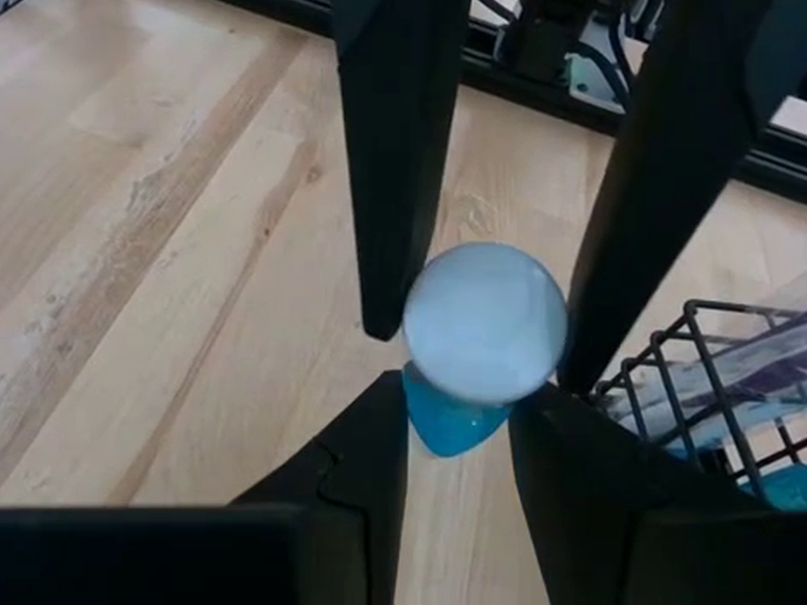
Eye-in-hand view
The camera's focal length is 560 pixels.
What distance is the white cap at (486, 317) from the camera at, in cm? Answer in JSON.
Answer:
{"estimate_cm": 7.2}
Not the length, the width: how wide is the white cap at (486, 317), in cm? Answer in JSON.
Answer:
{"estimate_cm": 2.1}
